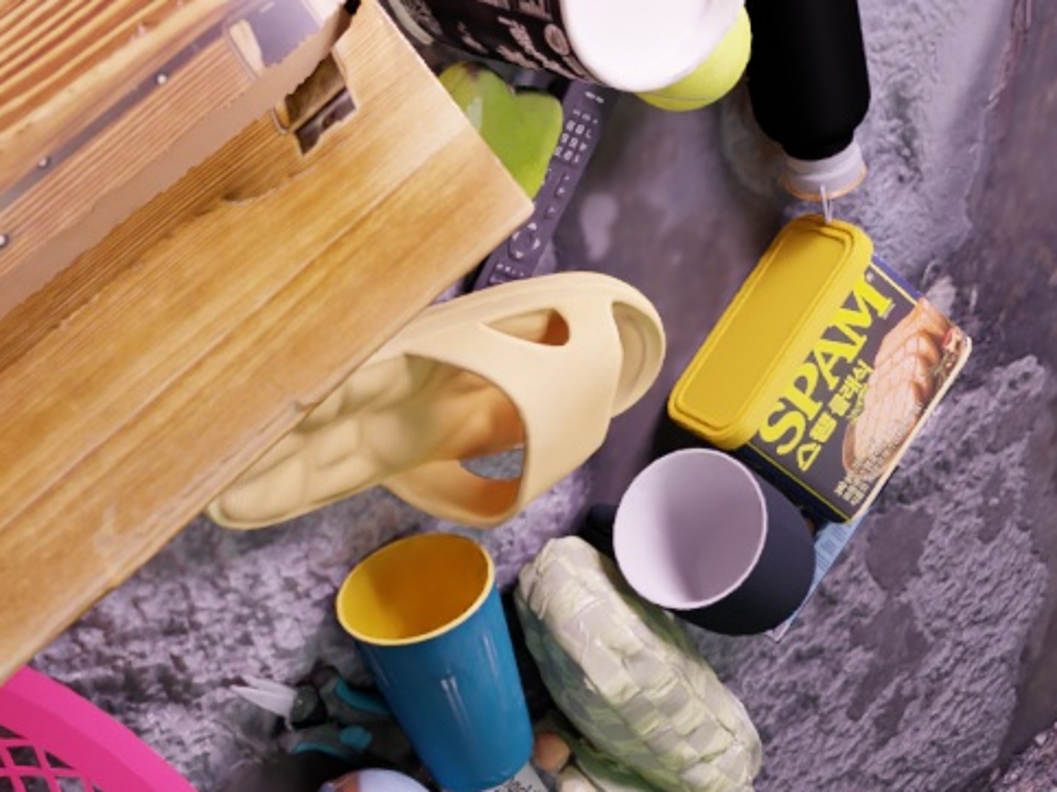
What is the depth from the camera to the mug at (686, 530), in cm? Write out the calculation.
Edge pixels: (640, 471), (788, 620)
Actual size across the line of sight ≈ 11.1 cm
Size in the image = √((788 − 640)² + (620 − 471)²) = 210 px
Focal length ≈ 2010 px
Distance from the camera = focal length × actual size / size in the image = 2010 × 11.1 / 210 = 106.2 cm
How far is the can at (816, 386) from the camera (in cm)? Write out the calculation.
Edge pixels: (860, 229), (714, 448)
Actual size across the line of sight ≈ 14.3 cm
Size in the image = √((860 − 714)² + (448 − 229)²) = 263 px
Distance from the camera = focal length × actual size / size in the image = 2010 × 14.3 / 263 = 109.3 cm
